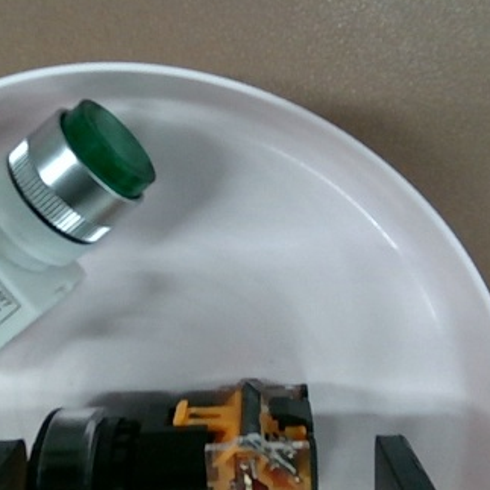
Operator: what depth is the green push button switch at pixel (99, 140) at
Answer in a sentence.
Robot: Along the camera's viewing axis, the green push button switch at pixel (99, 140) is 12.2 cm out.
